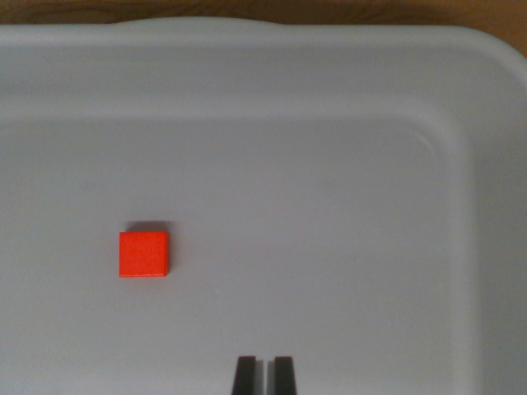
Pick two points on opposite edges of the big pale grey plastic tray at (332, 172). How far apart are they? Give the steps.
Actual span ≈ 31.7 cm
Edges: (263, 24), (263, 360)
Apparent span = 360 − 24 = 336 px
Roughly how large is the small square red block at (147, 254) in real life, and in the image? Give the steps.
Actual span ≈ 4.6 cm
Edges: (119, 254), (168, 254)
Apparent span = 168 − 119 = 49 px
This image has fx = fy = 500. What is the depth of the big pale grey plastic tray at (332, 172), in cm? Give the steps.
Distance = focal length × actual span ÷ apparent span = 500 × 31.7 ÷ 336 = 47.2 cm
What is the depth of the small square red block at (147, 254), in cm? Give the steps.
Distance = focal length × actual span ÷ apparent span = 500 × 4.6 ÷ 49 = 46.9 cm
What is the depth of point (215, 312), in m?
0.506
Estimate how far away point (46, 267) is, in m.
0.502
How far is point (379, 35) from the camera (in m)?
0.396
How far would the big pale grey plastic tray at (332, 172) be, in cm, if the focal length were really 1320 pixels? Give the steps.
Distance = focal length × actual span ÷ apparent span = 1320 × 31.7 ÷ 336 = 124.5 cm
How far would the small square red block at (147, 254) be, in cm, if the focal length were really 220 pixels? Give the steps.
Distance = focal length × actual span ÷ apparent span = 220 × 4.6 ÷ 49 = 20.7 cm
